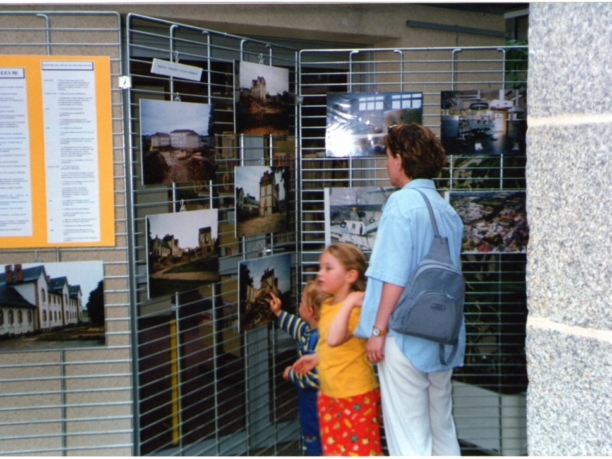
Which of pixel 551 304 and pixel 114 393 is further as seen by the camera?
pixel 114 393

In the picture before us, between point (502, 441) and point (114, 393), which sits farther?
point (502, 441)

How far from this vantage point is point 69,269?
2394 millimetres

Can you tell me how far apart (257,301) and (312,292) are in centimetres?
29

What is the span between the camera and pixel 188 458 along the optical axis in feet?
7.66

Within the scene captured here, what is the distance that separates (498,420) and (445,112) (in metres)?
1.87

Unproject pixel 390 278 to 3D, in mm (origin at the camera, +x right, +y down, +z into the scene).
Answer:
(311, 180, 2397)

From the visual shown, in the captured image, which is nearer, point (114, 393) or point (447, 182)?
point (114, 393)

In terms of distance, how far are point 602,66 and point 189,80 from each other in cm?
181

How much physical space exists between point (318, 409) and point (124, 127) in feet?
4.63

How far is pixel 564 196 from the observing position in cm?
114

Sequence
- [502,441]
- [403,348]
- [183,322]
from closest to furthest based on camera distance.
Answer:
[403,348], [502,441], [183,322]

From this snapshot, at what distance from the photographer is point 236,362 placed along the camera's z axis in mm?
3474

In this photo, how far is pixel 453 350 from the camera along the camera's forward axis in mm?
2455

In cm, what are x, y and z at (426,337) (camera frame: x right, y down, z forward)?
(44, 39, 235)

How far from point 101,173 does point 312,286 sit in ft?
3.43

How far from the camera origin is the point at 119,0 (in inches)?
76.0

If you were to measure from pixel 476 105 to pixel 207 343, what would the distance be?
2295mm

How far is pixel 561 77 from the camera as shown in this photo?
115 cm

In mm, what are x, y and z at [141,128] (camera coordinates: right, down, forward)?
(-604, -370, 2369)

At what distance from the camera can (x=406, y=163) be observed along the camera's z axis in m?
2.60

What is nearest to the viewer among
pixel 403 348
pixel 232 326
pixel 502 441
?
pixel 403 348

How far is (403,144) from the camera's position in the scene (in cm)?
261
